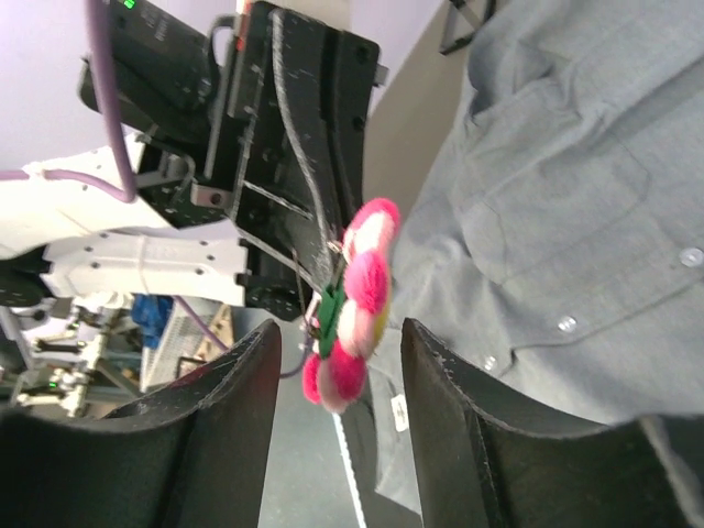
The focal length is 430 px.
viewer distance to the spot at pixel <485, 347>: 37.0 cm
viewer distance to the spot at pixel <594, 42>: 34.7 cm
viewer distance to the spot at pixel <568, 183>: 33.8 cm
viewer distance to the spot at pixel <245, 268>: 46.4 cm
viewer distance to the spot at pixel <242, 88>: 19.1 cm
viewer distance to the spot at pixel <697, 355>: 24.5 cm
